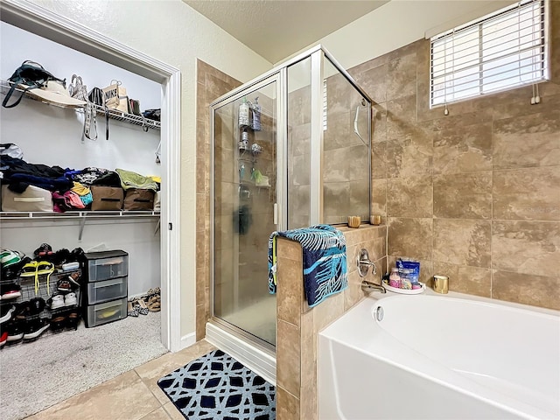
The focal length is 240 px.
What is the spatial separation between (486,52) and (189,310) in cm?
270

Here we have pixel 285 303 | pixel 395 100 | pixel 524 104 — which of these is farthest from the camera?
pixel 395 100

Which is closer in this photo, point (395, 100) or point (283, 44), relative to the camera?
point (395, 100)

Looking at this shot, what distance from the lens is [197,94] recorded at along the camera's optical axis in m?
1.89

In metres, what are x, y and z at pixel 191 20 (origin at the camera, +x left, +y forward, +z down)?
(0.69, 1.85, -1.48)

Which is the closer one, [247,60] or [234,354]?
[234,354]

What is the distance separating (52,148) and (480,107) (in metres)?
3.45

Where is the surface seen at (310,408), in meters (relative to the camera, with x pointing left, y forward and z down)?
(-0.13, 0.99, 0.83)

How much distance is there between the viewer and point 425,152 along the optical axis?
169 cm

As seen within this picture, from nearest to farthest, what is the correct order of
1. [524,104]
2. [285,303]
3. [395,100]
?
[285,303] → [524,104] → [395,100]

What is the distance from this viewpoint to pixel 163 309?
5.82ft

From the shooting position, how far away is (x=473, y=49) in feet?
5.04

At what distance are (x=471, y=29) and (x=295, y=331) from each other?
2.12m

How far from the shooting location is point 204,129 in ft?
6.33

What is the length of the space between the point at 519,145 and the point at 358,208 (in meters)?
0.98

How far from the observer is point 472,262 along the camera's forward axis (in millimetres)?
1555

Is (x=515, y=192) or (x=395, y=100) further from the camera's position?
(x=395, y=100)

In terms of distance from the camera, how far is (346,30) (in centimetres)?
208

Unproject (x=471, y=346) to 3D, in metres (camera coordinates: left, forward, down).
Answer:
(-1.08, 1.34, 0.78)

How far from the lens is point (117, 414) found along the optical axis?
46.6 inches

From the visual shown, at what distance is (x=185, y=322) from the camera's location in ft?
5.94

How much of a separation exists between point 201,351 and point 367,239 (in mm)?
1435

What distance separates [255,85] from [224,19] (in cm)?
79
